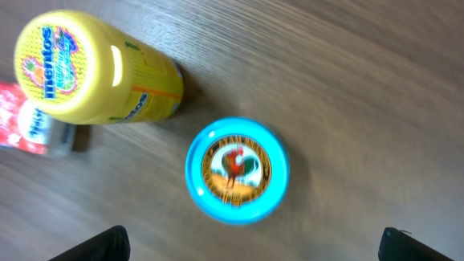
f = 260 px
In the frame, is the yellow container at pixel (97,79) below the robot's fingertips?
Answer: no
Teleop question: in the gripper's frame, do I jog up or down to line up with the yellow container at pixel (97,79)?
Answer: up
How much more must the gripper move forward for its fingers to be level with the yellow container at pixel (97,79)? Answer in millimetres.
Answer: 51mm
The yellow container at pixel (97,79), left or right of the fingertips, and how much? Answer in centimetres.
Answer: left 7.4cm
